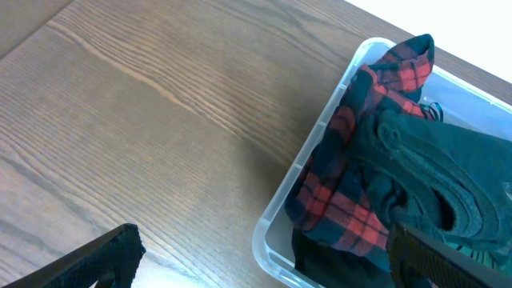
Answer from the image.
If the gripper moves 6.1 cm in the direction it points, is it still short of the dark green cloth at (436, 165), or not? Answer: Yep.
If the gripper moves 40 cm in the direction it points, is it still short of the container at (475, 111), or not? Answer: Nope.
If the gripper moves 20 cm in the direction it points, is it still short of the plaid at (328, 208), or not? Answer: Nope.
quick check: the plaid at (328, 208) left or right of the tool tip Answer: Right.
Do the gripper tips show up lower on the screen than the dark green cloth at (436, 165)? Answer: Yep.
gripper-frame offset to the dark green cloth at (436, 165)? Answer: Right: 148 mm, down: 36 mm, forward: 113 mm.
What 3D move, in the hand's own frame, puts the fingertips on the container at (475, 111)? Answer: Right: 249 mm, down: 23 mm, forward: 210 mm.
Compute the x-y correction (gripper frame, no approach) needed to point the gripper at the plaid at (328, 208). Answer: Right: 65 mm, down: 85 mm.
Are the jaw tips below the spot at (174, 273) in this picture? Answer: Nope.
